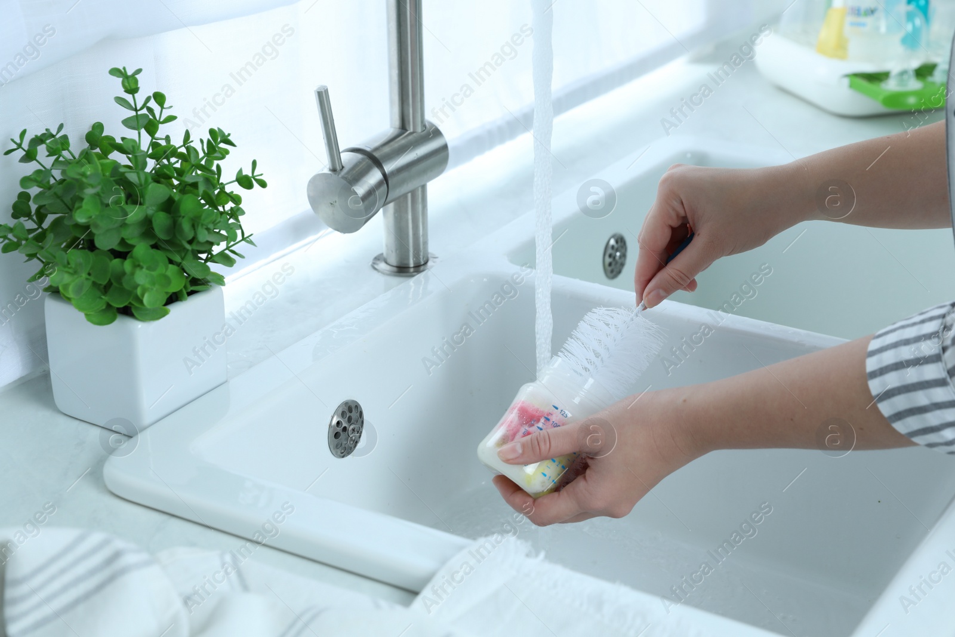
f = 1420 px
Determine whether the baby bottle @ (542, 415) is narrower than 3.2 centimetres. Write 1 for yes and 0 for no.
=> 0
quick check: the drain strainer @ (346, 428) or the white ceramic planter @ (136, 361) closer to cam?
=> the white ceramic planter
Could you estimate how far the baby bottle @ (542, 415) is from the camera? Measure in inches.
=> 40.2 inches
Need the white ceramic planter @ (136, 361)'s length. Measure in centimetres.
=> 13.3 centimetres
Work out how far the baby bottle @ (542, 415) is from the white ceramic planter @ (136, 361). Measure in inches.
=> 11.9 inches
